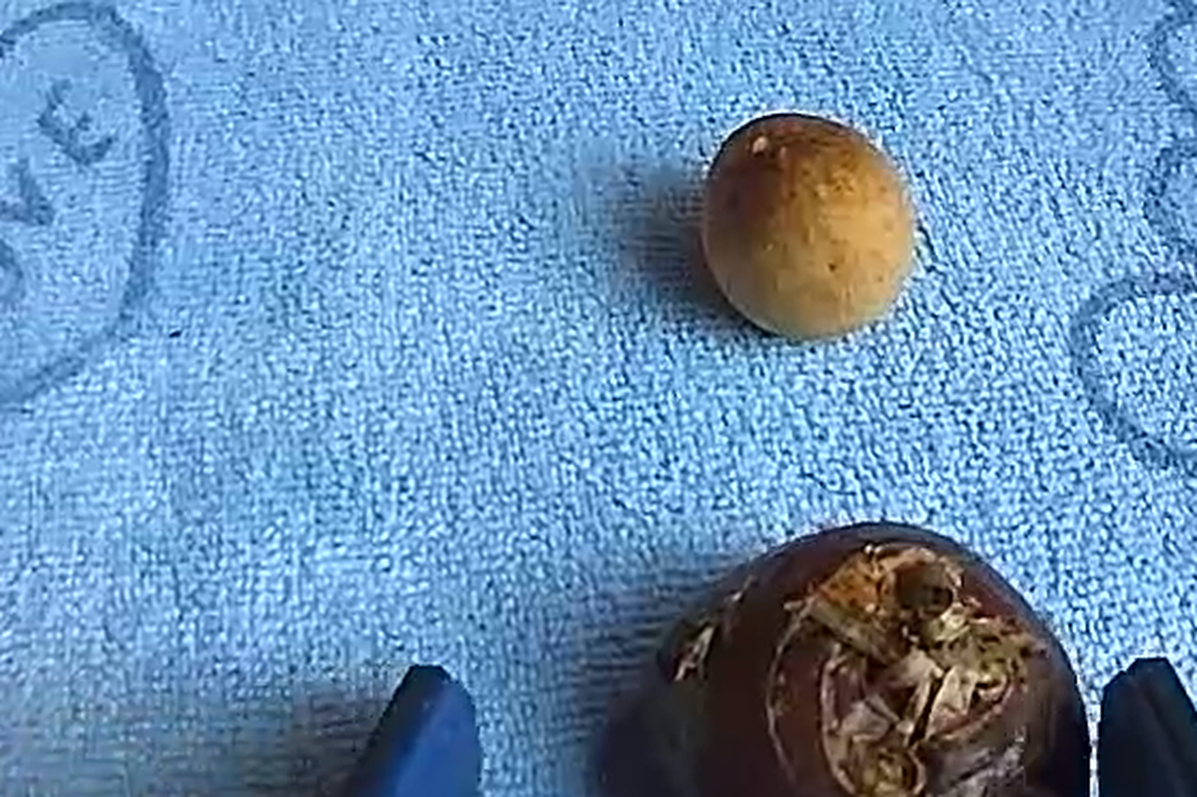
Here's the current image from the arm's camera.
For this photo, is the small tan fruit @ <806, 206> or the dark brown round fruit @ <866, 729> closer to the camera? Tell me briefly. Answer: Should be the dark brown round fruit.
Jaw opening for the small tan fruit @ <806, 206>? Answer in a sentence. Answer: It measures about 2.5 cm.
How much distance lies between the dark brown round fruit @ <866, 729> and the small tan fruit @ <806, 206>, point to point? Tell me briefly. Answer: Straight line: 6.3 cm.
